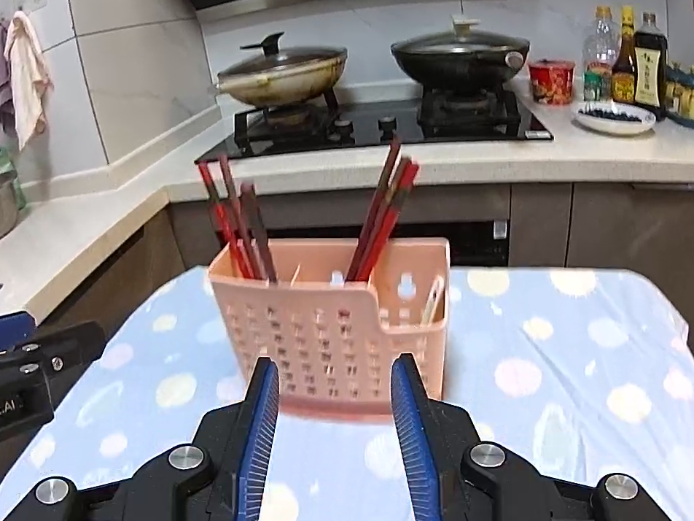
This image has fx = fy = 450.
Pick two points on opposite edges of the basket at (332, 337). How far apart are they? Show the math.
Physical size ≈ 15.6 cm
Edge pixels: (328, 239), (329, 416)
Apparent size = √((329 − 328)² + (416 − 239)²) = 177 px
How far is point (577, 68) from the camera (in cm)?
108.5
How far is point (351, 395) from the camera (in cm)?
37.1
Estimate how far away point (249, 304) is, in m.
0.345
